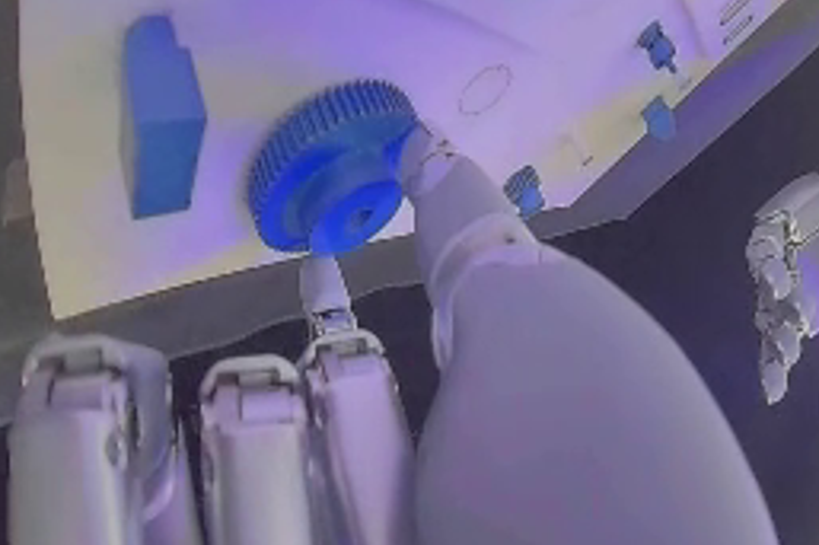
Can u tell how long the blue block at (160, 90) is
About 3 cm

